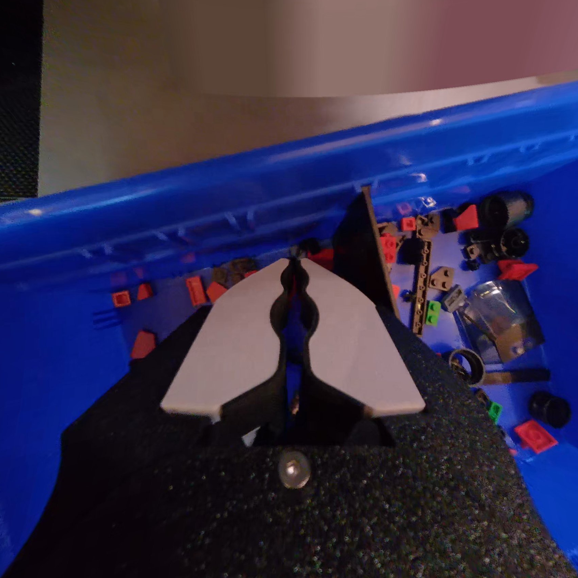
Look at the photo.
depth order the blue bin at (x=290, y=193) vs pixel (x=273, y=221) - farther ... Pixel (x=273, y=221)
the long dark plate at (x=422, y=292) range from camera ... 17.2 centimetres
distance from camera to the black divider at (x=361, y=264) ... 11.3 centimetres
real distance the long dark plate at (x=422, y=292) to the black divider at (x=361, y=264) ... 8.1 centimetres
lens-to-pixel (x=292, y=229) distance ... 12.8 centimetres
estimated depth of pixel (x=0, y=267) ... 8.7 centimetres
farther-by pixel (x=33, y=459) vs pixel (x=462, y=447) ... 4.4 centimetres
